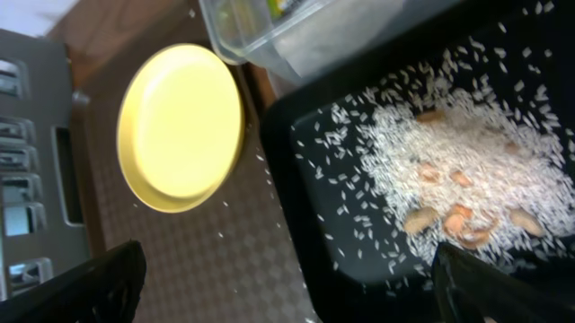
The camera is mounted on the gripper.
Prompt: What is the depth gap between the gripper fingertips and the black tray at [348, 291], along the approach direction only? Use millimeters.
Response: 103

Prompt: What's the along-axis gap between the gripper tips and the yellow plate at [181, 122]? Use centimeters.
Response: 24.8

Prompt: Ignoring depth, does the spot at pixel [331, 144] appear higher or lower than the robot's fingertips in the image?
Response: higher

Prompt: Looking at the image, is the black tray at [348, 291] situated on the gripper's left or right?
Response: right

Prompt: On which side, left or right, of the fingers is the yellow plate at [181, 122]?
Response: left

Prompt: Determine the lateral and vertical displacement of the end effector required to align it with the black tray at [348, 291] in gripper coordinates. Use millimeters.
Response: right: 52 and down: 128

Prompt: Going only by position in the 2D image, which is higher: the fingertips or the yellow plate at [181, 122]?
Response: the yellow plate at [181, 122]

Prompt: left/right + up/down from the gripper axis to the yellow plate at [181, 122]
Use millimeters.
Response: left: 121 and down: 28

